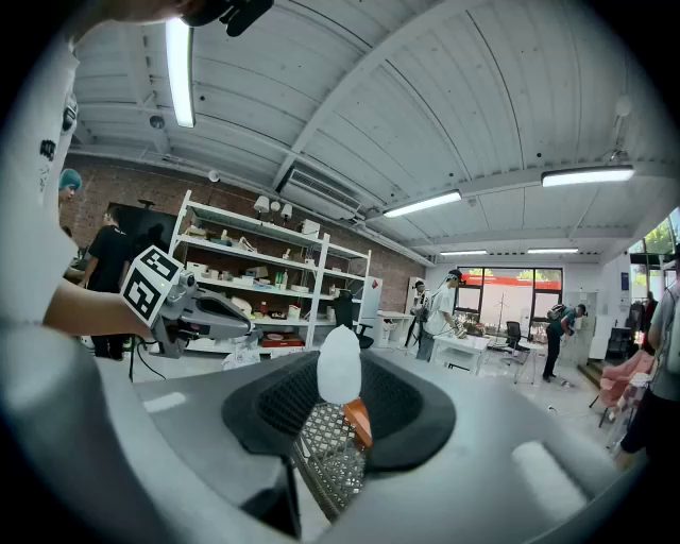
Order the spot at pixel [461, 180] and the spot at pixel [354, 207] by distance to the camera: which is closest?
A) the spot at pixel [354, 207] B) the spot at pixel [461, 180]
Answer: B
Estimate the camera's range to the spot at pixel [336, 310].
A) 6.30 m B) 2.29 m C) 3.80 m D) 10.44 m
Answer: B
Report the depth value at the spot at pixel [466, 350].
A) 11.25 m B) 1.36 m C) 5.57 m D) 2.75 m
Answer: B
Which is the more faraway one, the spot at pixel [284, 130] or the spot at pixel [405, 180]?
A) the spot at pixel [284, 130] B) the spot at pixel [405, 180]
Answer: B
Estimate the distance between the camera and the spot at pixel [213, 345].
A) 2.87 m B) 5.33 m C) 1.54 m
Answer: C
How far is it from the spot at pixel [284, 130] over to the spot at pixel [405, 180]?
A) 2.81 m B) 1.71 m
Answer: B
